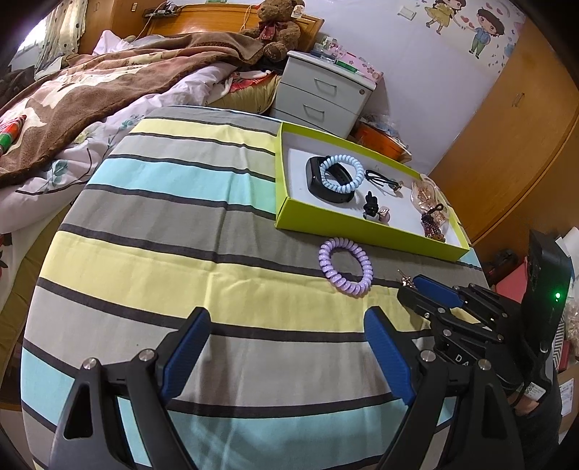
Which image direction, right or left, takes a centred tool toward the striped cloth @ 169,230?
left

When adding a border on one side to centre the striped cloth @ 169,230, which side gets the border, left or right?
left

